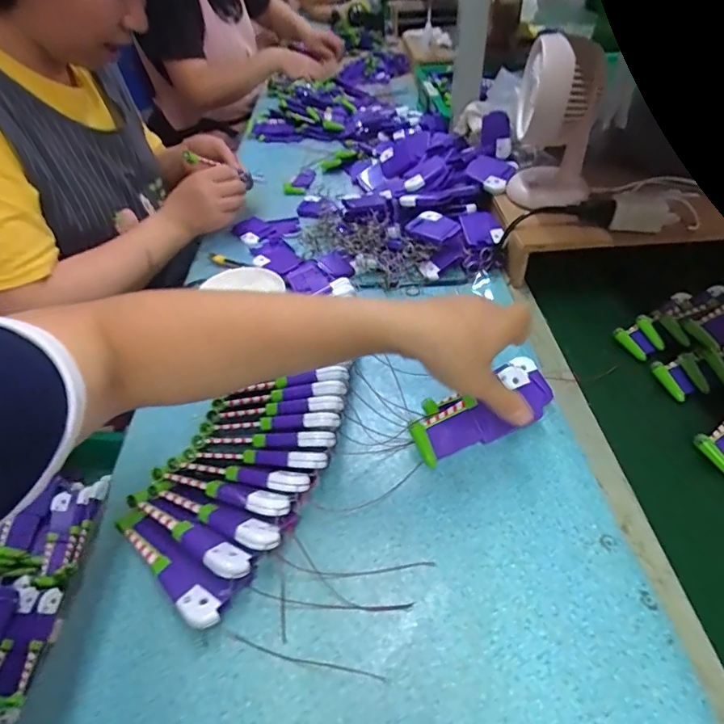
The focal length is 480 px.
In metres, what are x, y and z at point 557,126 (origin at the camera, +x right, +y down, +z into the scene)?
(0.226, -0.272, 0.558)

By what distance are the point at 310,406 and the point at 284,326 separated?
0.120 m

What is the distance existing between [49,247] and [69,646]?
46.9 cm

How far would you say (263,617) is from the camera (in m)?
0.336

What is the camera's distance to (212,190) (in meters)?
0.669

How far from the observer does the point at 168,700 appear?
12.01 inches

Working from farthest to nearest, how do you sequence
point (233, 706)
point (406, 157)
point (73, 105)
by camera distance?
1. point (406, 157)
2. point (73, 105)
3. point (233, 706)

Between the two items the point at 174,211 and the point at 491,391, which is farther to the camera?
the point at 174,211

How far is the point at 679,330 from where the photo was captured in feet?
1.694

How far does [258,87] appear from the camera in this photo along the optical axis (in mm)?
1407

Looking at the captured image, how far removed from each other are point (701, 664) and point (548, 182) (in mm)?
547

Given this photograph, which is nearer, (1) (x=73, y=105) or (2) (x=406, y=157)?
(1) (x=73, y=105)

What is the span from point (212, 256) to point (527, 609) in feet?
1.885

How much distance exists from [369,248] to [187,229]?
0.892 feet

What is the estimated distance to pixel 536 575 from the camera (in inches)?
13.71

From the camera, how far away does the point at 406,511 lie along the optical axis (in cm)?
39.0

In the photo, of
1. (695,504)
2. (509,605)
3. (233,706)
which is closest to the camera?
(233,706)

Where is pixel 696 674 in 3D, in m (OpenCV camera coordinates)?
(0.209, 0.195, 0.302)

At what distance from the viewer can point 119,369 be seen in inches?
12.04

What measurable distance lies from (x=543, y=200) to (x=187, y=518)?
57.1 cm

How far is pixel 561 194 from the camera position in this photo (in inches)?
25.35

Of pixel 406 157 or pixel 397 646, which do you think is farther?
pixel 406 157

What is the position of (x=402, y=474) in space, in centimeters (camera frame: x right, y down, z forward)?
(3.5, 9.7, 41.6)
